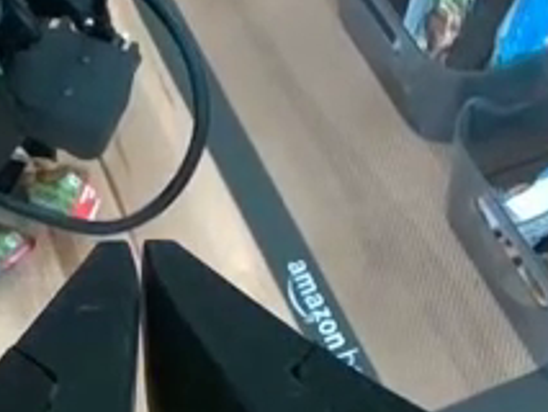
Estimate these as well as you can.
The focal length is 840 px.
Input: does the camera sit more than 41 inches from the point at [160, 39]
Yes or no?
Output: no
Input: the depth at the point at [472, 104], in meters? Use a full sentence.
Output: The point at [472, 104] appears at a camera distance of 0.430 meters.
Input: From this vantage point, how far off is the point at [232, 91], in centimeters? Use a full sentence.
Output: The point at [232, 91] sits 52.4 centimeters from the camera.
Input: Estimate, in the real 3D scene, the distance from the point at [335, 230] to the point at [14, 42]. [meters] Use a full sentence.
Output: The point at [14, 42] lies at a distance from the point at [335, 230] of about 0.209 meters.
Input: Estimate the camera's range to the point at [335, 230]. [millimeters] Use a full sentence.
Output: From the lens, the point at [335, 230] is about 483 millimeters away.
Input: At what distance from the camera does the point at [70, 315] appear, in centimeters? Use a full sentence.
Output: Along the camera's viewing axis, the point at [70, 315] is 8.1 centimeters out.
